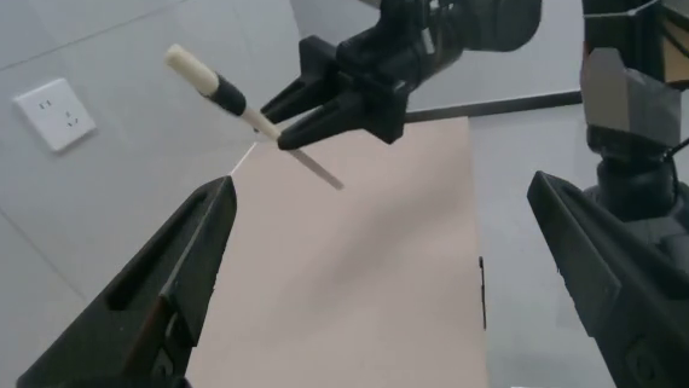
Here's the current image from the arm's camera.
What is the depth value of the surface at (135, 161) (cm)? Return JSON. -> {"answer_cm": 71.0}
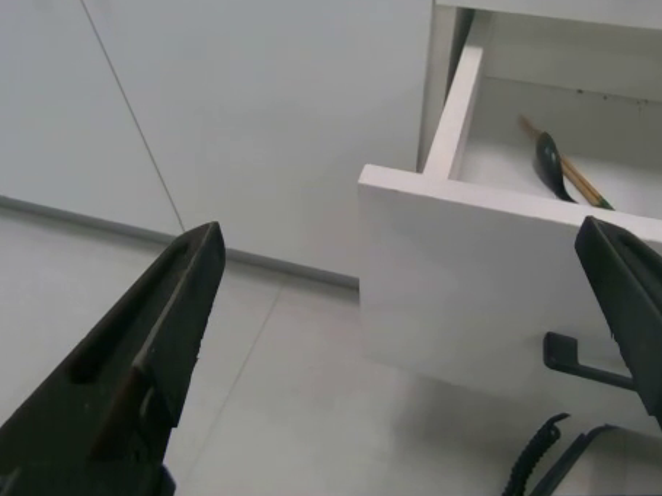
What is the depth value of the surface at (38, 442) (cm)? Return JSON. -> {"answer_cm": 7.1}
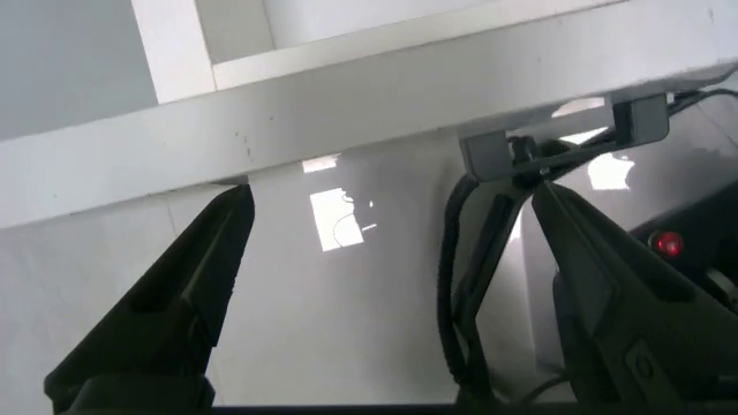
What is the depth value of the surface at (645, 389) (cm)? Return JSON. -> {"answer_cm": 7.8}
